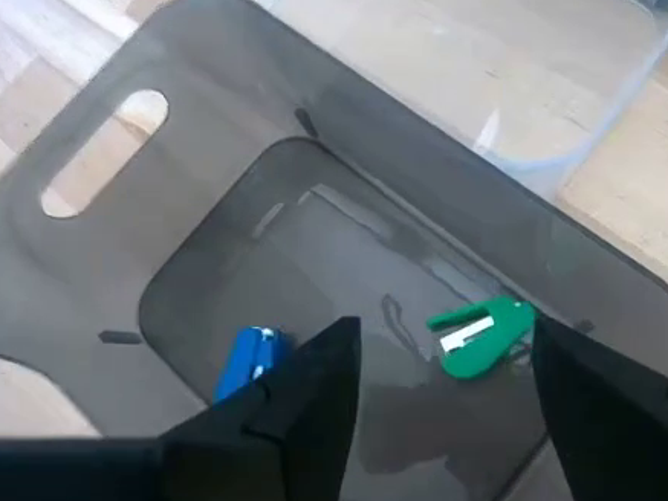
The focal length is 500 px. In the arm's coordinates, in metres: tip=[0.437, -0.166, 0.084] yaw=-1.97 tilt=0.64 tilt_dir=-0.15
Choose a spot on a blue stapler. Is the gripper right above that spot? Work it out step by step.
Blue stapler: pixel (245, 362)
Going straight down, the gripper lands at: (475, 362)
Error right in the image ≈ -0.092 m
Error up in the image ≈ 0.000 m
Image right, in the arm's axes = (cos(yaw), sin(yaw)) = (cos(-1.97), sin(-1.97)) = (-0.389, -0.921)
Image up, in the arm's axes = (-sin(yaw), cos(yaw)) = (0.921, -0.389)
Move = error right × image right + error up × image up = -0.092 × (-0.389, -0.921) + 0.000 × (0.921, -0.389) = (0.036, 0.085) m
New position = tip + move = (0.437, -0.166) + (0.036, 0.085) = (0.473, -0.081) m
Length of the move = √(0.036² + 0.085²) = 0.092 m
Lined up (within 0.02 m)? 0.092 ≥ 0.02, so no
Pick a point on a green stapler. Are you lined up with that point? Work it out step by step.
Green stapler: pixel (477, 333)
Going straight down, the gripper lands at: (475, 362)
Error right in the image ≈ 0.001 m
Error up in the image ≈ 0.011 m
Image right, in the arm's axes = (cos(yaw), sin(yaw)) = (cos(-1.97), sin(-1.97)) = (-0.389, -0.921)
Image up, in the arm's axes = (-sin(yaw), cos(yaw)) = (0.921, -0.389)
Move = error right × image right + error up × image up = 0.001 × (-0.389, -0.921) + 0.011 × (0.921, -0.389) = (0.010, -0.005) m
New position = tip + move = (0.437, -0.166) + (0.010, -0.005) = (0.447, -0.171) m
Length of the move = √(0.010² + (-0.005)²) = 0.011 m
Lined up (within 0.02 m)? 0.011 < 0.02, so yes
